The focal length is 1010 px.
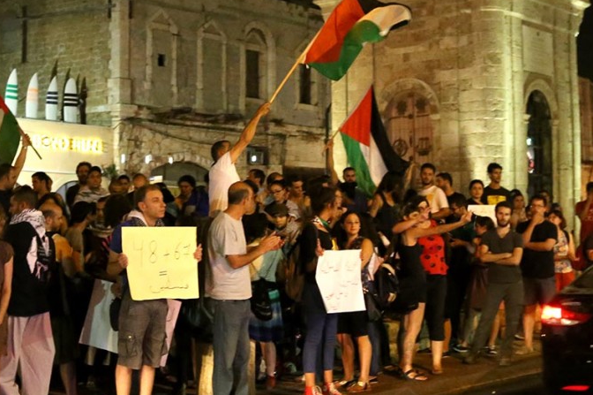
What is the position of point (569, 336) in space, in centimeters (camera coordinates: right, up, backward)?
(222, -113, -818)

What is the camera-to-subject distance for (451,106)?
19.0 meters

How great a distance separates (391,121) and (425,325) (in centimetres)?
731

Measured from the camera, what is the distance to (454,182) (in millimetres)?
18906

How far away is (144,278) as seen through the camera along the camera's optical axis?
318 inches

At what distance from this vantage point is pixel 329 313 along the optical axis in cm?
952

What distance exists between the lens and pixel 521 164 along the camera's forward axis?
19134mm

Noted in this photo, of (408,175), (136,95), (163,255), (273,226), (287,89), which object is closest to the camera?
(163,255)

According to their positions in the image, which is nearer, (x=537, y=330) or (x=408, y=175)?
(x=537, y=330)

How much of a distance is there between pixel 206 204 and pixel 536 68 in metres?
9.55

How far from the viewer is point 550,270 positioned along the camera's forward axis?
42.1 ft

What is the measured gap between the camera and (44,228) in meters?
8.20

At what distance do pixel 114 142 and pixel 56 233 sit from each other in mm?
26846

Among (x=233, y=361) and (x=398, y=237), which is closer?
(x=233, y=361)

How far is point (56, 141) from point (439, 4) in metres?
17.1

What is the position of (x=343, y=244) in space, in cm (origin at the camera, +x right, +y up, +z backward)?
(47, -47, -1006)

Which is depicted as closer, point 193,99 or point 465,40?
point 465,40

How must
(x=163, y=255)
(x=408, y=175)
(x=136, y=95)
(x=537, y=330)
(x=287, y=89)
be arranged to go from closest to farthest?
(x=163, y=255) < (x=537, y=330) < (x=408, y=175) < (x=136, y=95) < (x=287, y=89)

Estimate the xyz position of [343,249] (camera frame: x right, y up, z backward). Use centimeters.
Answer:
(46, -51, -991)

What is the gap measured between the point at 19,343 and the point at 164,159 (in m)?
29.3

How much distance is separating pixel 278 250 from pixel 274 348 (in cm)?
107

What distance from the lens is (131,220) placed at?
8254mm

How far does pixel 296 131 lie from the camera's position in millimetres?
42548
